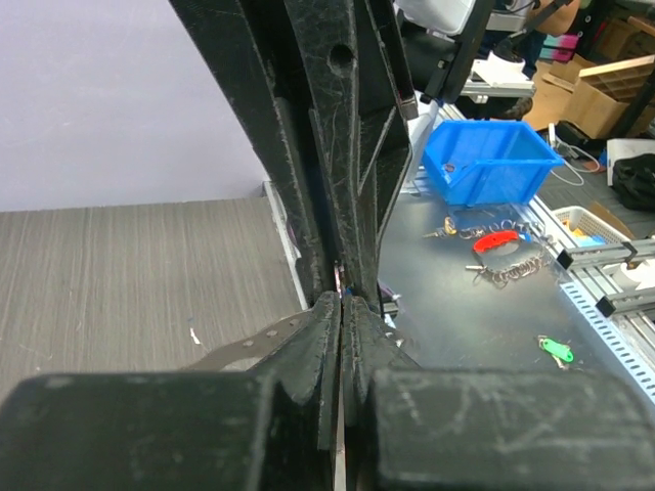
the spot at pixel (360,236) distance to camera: 6 inches.
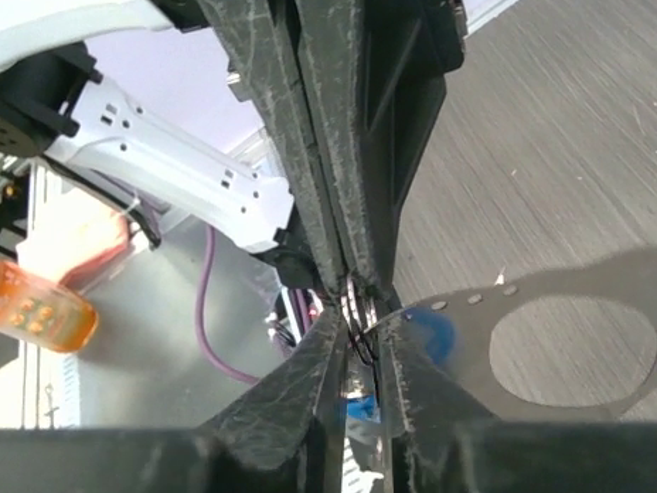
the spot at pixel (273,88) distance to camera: 6 inches.
